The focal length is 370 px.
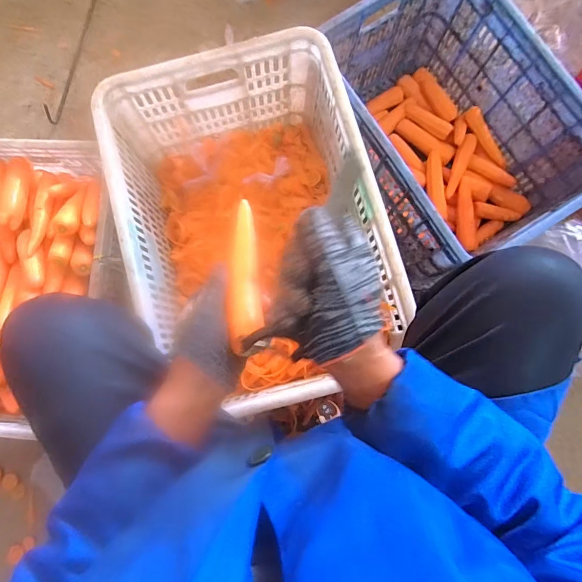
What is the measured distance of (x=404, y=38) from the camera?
906 mm

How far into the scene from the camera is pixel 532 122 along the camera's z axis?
816 millimetres

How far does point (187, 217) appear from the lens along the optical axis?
0.814 m

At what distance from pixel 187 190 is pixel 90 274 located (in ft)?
1.010

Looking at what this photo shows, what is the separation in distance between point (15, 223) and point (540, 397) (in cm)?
83.2

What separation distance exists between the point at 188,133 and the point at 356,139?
15.70 inches

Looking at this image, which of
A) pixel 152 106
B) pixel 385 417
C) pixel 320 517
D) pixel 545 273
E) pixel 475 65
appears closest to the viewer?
pixel 320 517

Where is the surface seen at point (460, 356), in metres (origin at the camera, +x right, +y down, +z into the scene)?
(0.190, 0.074, 0.434)

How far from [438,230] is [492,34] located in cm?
45.7

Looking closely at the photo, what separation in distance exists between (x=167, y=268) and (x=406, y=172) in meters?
0.490

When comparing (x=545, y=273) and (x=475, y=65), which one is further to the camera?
(x=475, y=65)

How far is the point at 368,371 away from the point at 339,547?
0.439ft

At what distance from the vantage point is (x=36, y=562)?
29.4cm

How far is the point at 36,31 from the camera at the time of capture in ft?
3.378

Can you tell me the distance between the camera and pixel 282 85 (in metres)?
0.769

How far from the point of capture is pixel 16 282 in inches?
24.62

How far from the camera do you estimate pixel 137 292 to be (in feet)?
1.929

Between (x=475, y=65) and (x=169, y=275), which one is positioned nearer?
(x=169, y=275)

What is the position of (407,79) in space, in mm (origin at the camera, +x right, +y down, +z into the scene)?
(289, -530, 960)

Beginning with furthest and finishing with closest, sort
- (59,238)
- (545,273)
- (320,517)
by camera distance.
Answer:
(59,238), (545,273), (320,517)

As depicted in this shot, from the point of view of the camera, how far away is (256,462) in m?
0.287

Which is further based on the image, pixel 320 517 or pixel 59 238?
pixel 59 238

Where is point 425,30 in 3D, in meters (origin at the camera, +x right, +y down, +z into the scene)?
(0.319, -0.624, 0.921)
